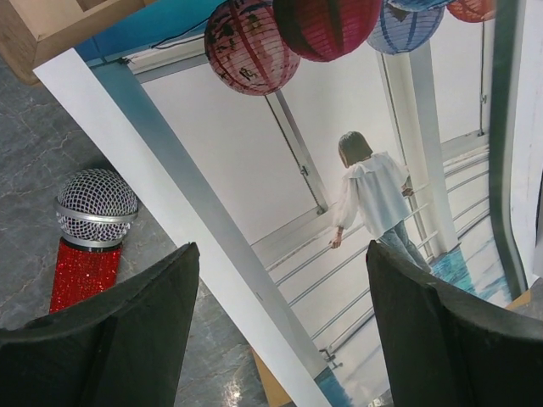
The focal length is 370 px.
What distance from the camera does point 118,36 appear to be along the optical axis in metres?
0.235

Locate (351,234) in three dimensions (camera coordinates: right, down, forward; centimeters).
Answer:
(7.0, 2.7, 31.7)

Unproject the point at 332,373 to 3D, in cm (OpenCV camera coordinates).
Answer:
(5.9, 16.5, 35.1)

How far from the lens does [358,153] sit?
0.981 feet

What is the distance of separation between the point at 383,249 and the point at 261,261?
18.2 centimetres

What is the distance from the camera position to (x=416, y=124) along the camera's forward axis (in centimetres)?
30.5

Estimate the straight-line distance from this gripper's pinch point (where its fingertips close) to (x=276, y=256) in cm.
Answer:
15.8

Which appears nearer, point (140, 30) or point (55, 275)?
point (140, 30)

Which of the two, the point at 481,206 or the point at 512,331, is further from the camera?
the point at 481,206

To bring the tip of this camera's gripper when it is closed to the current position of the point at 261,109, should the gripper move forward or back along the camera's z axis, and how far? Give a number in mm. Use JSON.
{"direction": "forward", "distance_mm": 121}

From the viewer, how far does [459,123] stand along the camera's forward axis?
315mm

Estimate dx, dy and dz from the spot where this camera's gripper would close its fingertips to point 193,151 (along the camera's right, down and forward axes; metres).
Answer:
(-0.061, -0.056, 0.118)

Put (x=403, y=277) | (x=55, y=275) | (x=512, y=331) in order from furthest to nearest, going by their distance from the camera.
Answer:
(x=55, y=275) > (x=403, y=277) > (x=512, y=331)

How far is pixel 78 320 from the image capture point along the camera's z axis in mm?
75

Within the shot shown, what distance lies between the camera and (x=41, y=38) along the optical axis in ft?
0.753

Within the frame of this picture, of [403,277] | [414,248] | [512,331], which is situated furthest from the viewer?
[414,248]

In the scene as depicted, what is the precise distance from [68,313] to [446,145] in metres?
0.318

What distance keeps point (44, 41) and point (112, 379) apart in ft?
0.759

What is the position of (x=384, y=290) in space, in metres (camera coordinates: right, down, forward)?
(0.038, 0.029, 0.123)

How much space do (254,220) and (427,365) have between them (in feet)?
0.704

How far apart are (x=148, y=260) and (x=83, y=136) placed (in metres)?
0.105

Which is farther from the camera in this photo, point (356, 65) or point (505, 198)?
point (505, 198)

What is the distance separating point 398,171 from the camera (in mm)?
312

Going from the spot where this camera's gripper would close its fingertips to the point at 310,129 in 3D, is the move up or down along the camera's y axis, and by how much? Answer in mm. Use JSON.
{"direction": "up", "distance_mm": 76}

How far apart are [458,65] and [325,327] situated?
0.257 metres

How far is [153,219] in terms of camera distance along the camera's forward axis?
0.293 m

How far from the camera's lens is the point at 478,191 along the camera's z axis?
1.108 ft
